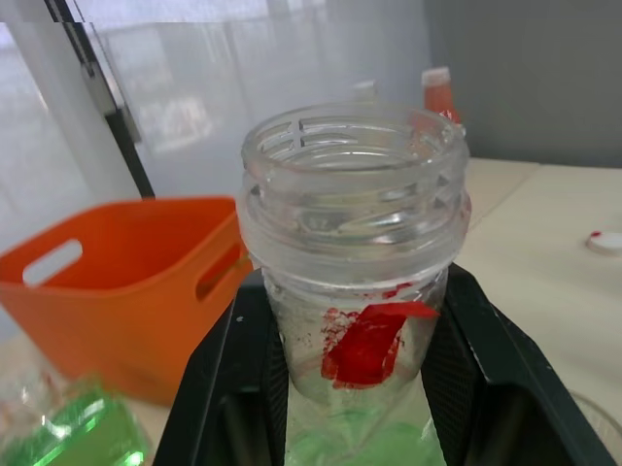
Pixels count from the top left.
> what is distance of the point at (x=104, y=415) to the camera
Round it.
The distance from the camera to the point at (x=104, y=415) comes out to 0.28 m.
> Taking depth into account, what's the distance between the point at (x=482, y=223) and the point at (x=62, y=184)? Round it.
The vector from the point at (x=482, y=223) to the point at (x=62, y=184) has a length of 0.68 m.
> The point at (x=427, y=249) is it farther from camera than the point at (x=59, y=50)?
No
> what depth is the point at (x=482, y=223) at
Round it.
The point at (x=482, y=223) lies at roughly 0.54 m from the camera.
> Report the depth value at the point at (x=37, y=432). Round it.
Looking through the camera, the point at (x=37, y=432) is about 0.26 m away.
> Let me know the depth of the point at (x=32, y=122). Round it.
The distance from the camera to the point at (x=32, y=122) comes out to 0.61 m.
